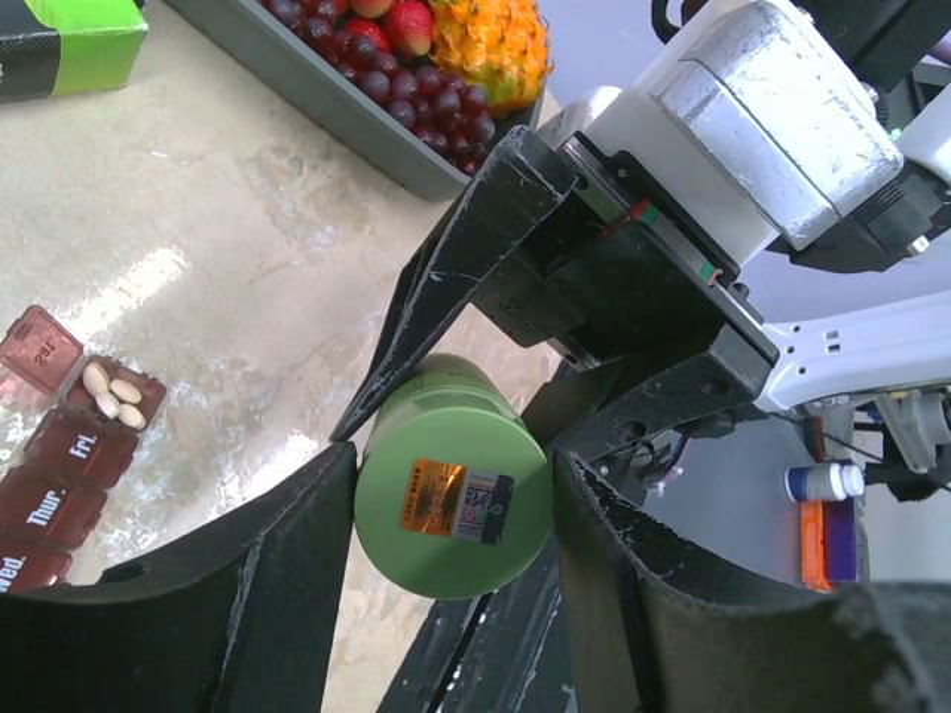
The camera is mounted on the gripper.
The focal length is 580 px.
Question: If the gripper swept sideways toward the white pill located at x=124, y=389, which of its sides, left or right, would the gripper reach last, as seen from the camera?
Answer: Left.

Question: After a left-right mirror of this image, would the white pill located at x=124, y=389 sit in the left or right half?
Answer: Right.

